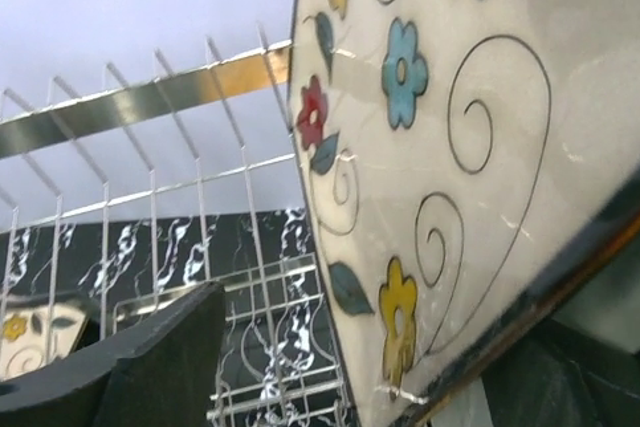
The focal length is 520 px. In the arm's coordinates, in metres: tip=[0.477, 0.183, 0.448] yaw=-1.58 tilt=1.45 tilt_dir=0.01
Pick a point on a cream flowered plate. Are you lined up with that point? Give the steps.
Cream flowered plate: pixel (516, 73)
Spot straight below the gripper: (371, 364)
Offset right in the picture ≈ 0.045 m
Offset up in the picture ≈ 0.016 m
Picture right, in the arm's axes = (cos(yaw), sin(yaw)) = (cos(-1.58), sin(-1.58)) = (-0.009, -1.000)
Picture up, in the arm's axes = (-sin(yaw), cos(yaw)) = (1.000, -0.009)
Move = offset right · picture right + offset up · picture up = 0.045 · (-0.009, -1.000) + 0.016 · (1.000, -0.009) = (0.016, -0.045) m
Goal = tip + move = (0.477, 0.183) + (0.016, -0.045) = (0.493, 0.138) m
Length of the move = √(0.016² + (-0.045)²) = 0.048 m
Lined up (within 0.02 m)? 0.048 ≥ 0.02, so no
